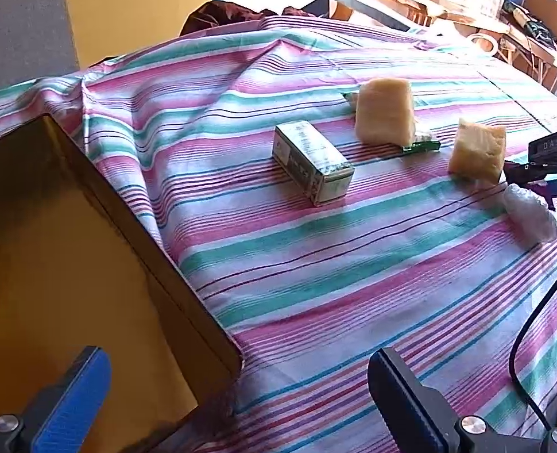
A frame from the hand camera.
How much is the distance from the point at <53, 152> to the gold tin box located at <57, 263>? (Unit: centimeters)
Around 11.9cm, point to point.
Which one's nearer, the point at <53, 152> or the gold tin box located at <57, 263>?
It's the gold tin box located at <57, 263>.
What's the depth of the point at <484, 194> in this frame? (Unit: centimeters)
The camera is 31.3cm from the point at <484, 194>.
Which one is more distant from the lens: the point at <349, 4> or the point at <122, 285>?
It's the point at <349, 4>.
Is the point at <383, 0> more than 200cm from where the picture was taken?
nope
